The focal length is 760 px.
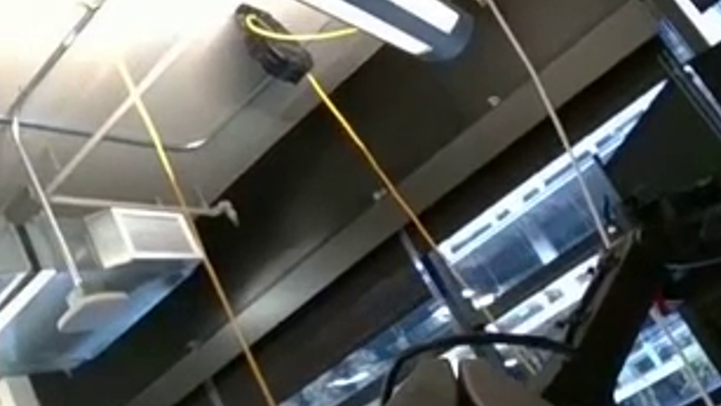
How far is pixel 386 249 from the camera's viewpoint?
3760 millimetres

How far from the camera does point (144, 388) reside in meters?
4.309

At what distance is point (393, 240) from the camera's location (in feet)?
12.286

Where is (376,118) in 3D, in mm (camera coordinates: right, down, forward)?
(82, -405, 3764)

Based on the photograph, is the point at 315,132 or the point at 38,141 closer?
the point at 38,141

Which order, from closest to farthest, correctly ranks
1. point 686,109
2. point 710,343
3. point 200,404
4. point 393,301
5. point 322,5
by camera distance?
1. point 710,343
2. point 686,109
3. point 322,5
4. point 393,301
5. point 200,404

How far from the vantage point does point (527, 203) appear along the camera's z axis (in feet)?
11.575

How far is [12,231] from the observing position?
12.214 ft

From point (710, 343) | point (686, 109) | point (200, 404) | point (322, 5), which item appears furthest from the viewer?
point (200, 404)

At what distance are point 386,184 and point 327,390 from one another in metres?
1.116

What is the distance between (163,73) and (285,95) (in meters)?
0.673

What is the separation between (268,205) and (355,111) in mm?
684

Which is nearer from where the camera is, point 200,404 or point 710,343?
point 710,343

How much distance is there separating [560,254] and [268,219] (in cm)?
150.9

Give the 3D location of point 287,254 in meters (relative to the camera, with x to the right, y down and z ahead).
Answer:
(-0.376, 0.274, 3.946)

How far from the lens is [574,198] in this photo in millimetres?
3434

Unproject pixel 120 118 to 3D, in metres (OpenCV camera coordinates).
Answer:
(-1.064, -0.370, 3.427)

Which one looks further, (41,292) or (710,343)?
(41,292)

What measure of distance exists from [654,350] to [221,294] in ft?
7.240

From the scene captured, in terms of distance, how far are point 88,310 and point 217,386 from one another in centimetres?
80.7

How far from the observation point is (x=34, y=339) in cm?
412.5

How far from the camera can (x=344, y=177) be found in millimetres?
3830

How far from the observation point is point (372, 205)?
3.726 meters
